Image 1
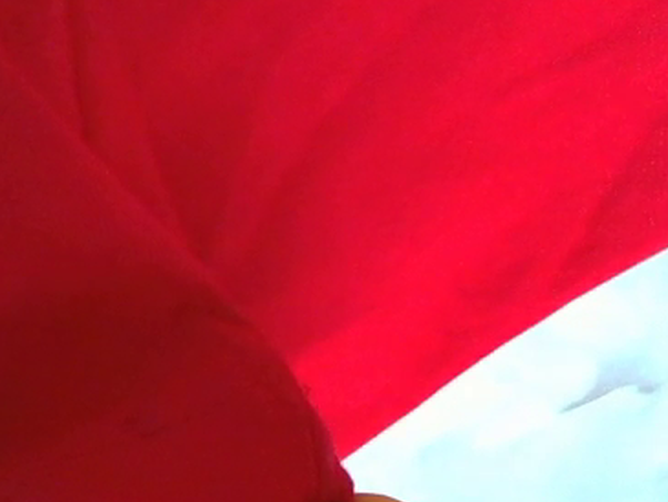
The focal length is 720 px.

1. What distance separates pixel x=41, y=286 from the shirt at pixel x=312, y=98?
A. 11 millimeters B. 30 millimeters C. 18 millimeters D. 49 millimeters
D. 49 millimeters
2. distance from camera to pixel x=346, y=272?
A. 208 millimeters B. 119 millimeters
B. 119 millimeters
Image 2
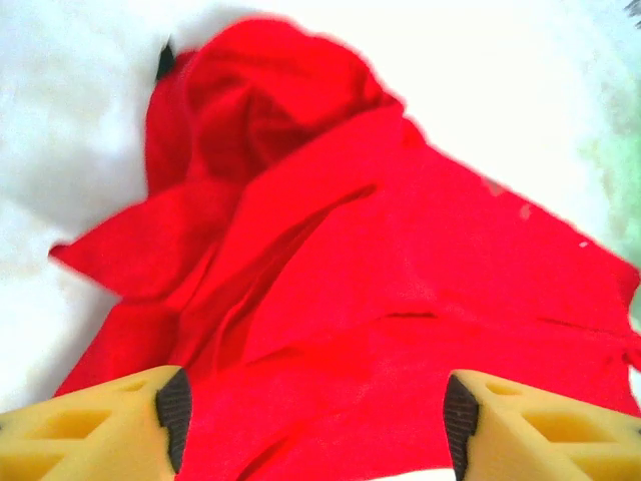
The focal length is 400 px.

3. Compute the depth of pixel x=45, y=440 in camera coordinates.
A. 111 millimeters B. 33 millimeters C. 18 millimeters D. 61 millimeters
D. 61 millimeters
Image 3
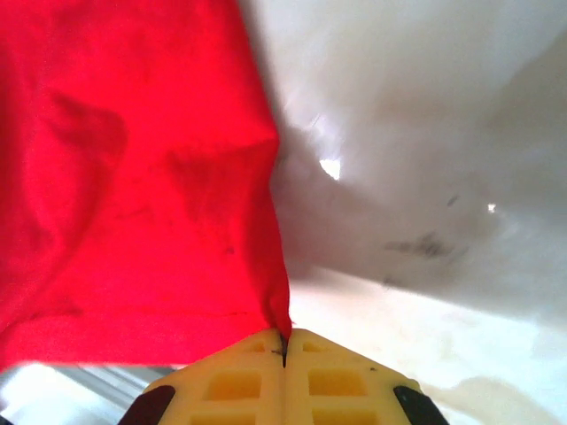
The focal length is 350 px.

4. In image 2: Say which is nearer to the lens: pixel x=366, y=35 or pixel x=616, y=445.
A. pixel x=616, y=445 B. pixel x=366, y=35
A. pixel x=616, y=445
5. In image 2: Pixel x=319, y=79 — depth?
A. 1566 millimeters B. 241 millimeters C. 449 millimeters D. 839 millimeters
B. 241 millimeters
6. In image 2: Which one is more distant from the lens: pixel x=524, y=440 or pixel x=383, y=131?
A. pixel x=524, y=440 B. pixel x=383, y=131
B. pixel x=383, y=131
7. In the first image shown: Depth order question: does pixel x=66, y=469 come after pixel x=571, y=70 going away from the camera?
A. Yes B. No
B. No
